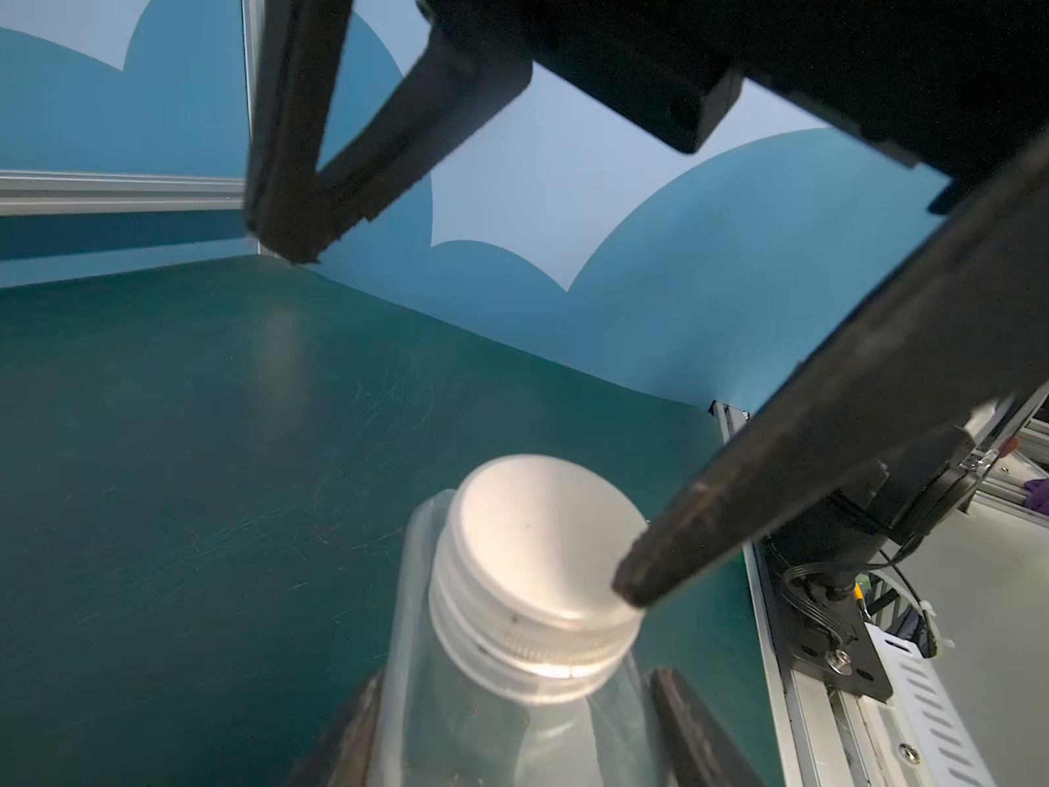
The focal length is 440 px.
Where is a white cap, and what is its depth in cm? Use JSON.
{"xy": [534, 624], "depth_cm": 6.7}
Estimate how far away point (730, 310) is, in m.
0.53
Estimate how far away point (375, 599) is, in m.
0.24
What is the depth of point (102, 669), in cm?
18.1
